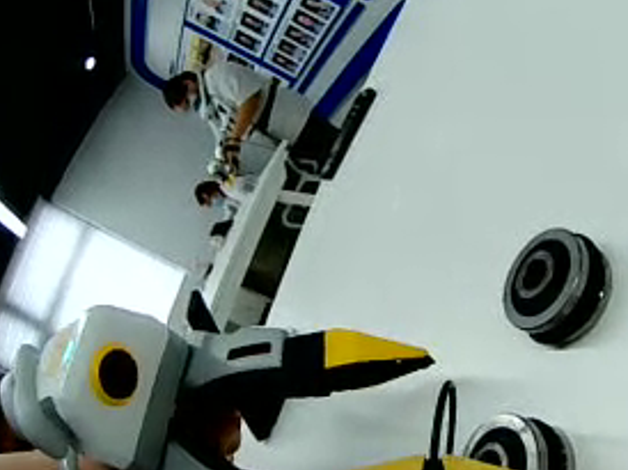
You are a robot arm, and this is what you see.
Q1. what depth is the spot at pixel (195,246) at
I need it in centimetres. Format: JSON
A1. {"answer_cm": 449.7}

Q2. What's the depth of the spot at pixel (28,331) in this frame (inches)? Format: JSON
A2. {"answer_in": 157.9}

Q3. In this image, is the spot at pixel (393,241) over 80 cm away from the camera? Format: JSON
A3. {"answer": false}

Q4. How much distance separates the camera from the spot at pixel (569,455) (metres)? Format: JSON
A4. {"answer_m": 0.129}

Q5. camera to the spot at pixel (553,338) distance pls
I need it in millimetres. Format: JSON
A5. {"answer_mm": 156}

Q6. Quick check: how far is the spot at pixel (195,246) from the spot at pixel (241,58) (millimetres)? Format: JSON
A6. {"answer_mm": 1752}

